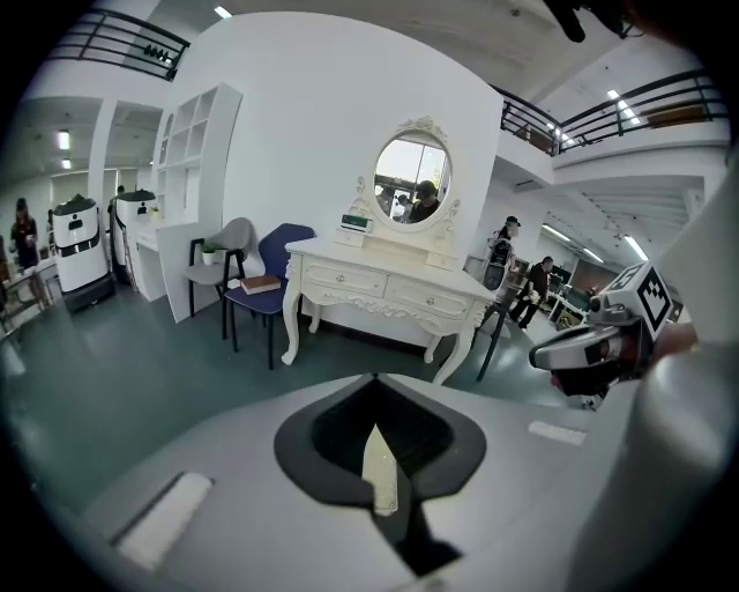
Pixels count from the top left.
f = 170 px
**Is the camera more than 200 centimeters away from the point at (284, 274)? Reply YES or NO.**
NO

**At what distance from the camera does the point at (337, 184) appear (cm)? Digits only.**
96.0

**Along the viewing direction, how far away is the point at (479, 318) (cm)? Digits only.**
72.8

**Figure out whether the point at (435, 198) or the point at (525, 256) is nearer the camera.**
point at (435, 198)

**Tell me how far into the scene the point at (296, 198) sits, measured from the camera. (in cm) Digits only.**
102.8

